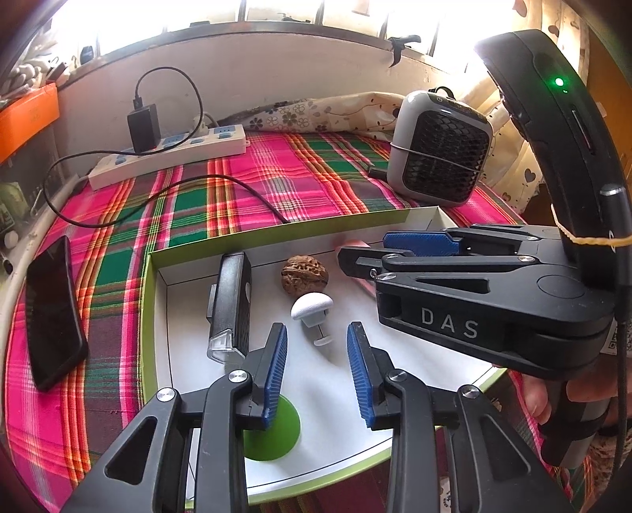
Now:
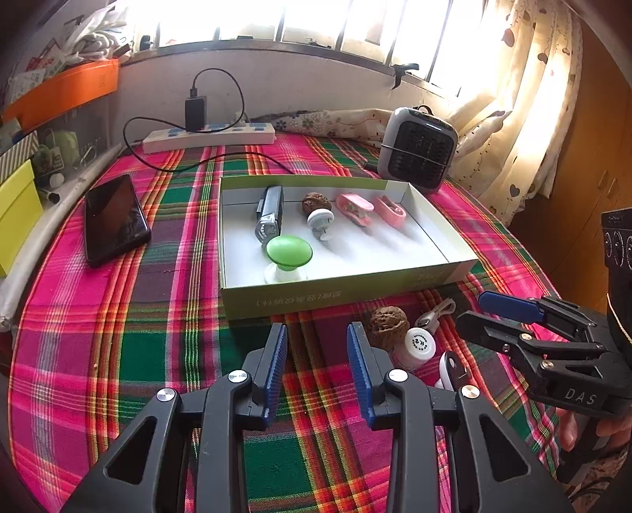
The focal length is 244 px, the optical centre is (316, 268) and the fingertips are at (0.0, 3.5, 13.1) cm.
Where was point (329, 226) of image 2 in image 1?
[327, 317]
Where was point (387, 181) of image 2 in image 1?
[409, 209]
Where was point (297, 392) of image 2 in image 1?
out of view
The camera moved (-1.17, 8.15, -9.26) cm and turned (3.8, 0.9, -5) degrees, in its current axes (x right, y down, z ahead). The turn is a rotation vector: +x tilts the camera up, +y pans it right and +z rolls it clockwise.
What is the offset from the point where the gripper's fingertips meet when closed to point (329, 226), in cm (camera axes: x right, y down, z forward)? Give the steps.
In image 1: (327, 317)
Lens distortion: small
Corrected for the turn = (327, 317) rotated by (-3.8, -0.9, 5) degrees = (318, 335)
Parallax in y = 335 - 226 = 109 px
Pixels from centre = 335 - 268 = 67 px
Depth = (focal length · move down - pixels from centre · move ahead) / parallax = (244 · 8.15 - 67 · (-9.26)) / 109 = (1988.6 - (-620.42)) / 109 = 2609.02 / 109 = 23.9 cm
Right of the camera = (x - centre x) · depth / focal length = (329 - 316) · 23.9 / 244 = 1.3 cm
Down from the camera = (y - centre y) · depth / focal length = (226 - 268) · 23.9 / 244 = -4.1 cm
Offset = (right, down, depth) - fingertips = (1.3, -4.1, 23.9) - (0.0, 3.5, 13.1) = (1.3, -7.6, 10.8) cm
If I closed now, would that point be between the fingertips? no
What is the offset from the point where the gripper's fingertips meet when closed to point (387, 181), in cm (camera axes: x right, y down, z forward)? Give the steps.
In image 1: (409, 209)
Lens distortion: too large to triangulate
Depth by eye ≈ 28.8 cm
Right of the camera ≈ 9.1 cm
Down from the camera ≈ -11.0 cm
Offset = (right, down, depth) - fingertips = (9.1, -11.0, 28.8) - (0.0, 3.5, 13.1) = (9.1, -14.5, 15.7) cm
If I closed now, would that point be between the fingertips? no
